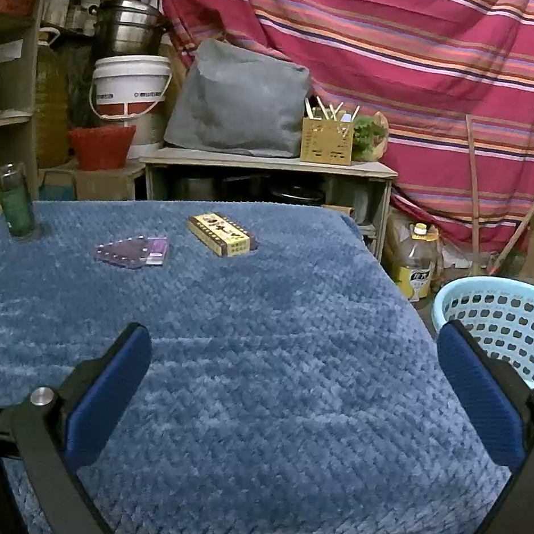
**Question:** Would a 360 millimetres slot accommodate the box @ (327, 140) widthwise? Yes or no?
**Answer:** Yes

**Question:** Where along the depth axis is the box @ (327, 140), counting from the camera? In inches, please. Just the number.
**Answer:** 40.0

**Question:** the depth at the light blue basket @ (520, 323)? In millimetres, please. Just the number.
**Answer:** 436

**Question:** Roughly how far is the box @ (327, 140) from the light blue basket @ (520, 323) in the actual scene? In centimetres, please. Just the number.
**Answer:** 74.2

